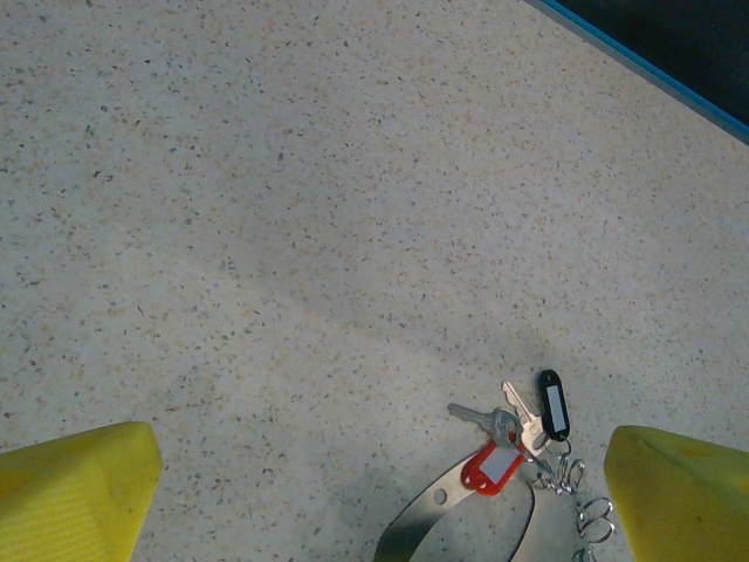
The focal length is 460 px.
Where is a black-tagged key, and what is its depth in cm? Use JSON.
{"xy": [555, 418], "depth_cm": 30.8}
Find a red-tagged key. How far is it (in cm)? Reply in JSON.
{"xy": [485, 474], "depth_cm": 28.5}
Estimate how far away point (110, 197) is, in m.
0.24
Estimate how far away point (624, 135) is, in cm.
41.6
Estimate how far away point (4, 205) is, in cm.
22.3
